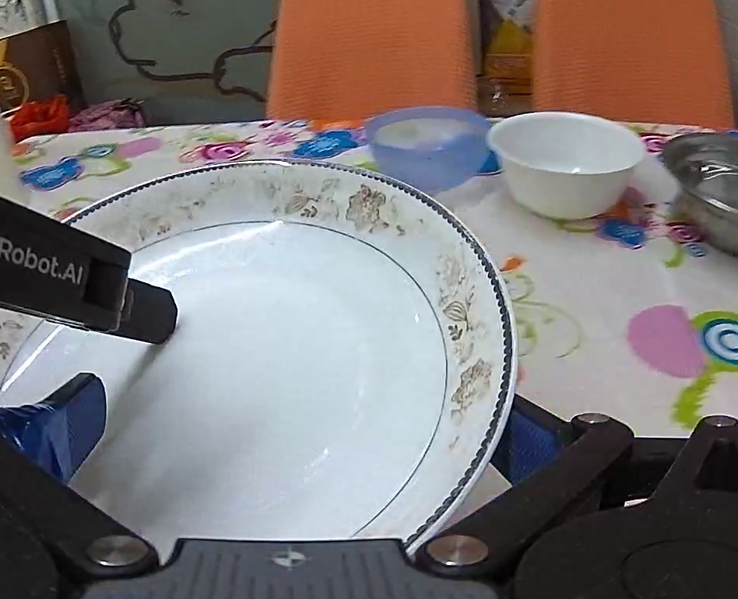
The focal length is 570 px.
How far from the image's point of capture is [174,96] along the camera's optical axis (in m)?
1.629

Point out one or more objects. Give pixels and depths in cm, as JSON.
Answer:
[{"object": "plate", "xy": [307, 355], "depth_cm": 16.1}]

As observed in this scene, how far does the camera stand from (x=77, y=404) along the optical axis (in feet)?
0.377

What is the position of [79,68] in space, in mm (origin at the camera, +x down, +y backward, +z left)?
(-744, -1608, 932)

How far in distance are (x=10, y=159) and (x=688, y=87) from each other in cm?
101.7

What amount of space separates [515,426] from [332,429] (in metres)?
0.049

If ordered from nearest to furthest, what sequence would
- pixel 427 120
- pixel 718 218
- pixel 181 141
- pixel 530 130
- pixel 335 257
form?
pixel 335 257 → pixel 718 218 → pixel 530 130 → pixel 427 120 → pixel 181 141

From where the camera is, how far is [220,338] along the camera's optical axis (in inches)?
6.56

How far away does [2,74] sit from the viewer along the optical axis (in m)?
1.407

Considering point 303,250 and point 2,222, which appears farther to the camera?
point 303,250

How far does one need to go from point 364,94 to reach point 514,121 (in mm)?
584

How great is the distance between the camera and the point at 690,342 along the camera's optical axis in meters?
0.286

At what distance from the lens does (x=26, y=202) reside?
489mm

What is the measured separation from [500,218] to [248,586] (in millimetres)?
376

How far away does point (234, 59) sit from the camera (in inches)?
60.70

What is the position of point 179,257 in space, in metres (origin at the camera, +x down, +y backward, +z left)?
(-0.013, -0.187, 0.063)

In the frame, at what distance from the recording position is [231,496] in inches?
5.24
